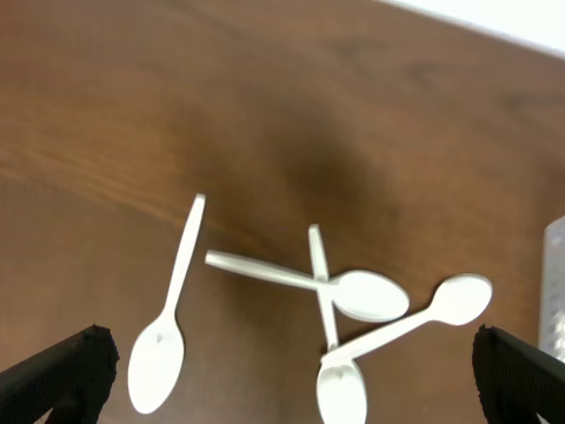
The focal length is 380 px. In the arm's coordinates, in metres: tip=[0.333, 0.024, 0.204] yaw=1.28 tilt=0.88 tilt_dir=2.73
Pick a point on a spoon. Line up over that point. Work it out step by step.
Spoon: at (154, 365)
Going straight down, the gripper lands at: (246, 369)
Error right in the image ≈ -0.067 m
Error up in the image ≈ 0.001 m
Image right, in the arm's axes = (cos(yaw), sin(yaw)) = (cos(1.28), sin(1.28)) = (0.287, 0.958)
Image up, in the arm's axes = (-sin(yaw), cos(yaw)) = (-0.958, 0.287)
Move = error right × image right + error up × image up = -0.067 × (0.287, 0.958) + 0.001 × (-0.958, 0.287) = (-0.020, -0.064) m
New position = tip + move = (0.333, 0.024) + (-0.020, -0.064) = (0.313, -0.040) m
Distance to move = √((-0.020)² + (-0.064)²) = 0.067 m
Lined up to begin with (within 0.02 m)? 0.067 ≥ 0.02, so no
